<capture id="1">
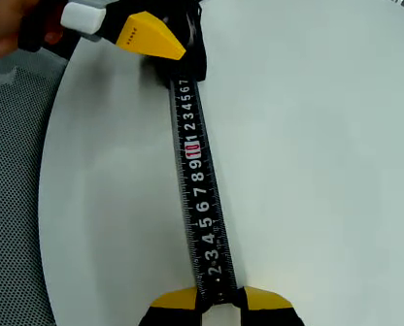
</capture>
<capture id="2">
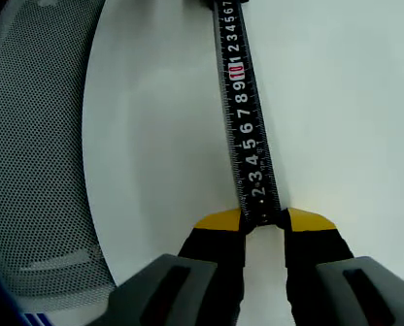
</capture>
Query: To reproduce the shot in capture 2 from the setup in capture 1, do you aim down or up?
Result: down
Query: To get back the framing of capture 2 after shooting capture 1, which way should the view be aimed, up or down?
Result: down
